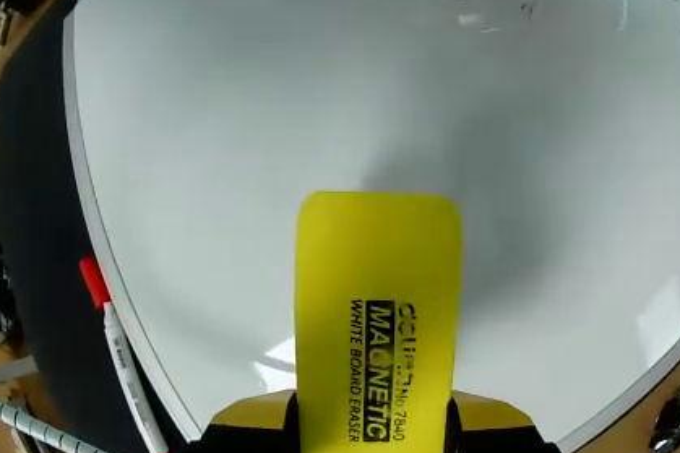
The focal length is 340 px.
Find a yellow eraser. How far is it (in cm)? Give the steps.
Position in the image: (375, 255)
Opposite edges: (297, 353), (453, 353)
Apparent size = 453 - 297 = 156 px
Actual size ≈ 4.4 cm
Distance from the camera = focal length × actual size / apparent size = 340 × 4.4 / 156 = 9.6 cm
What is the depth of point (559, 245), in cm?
17.4
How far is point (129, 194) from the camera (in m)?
0.18
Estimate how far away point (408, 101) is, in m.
0.18
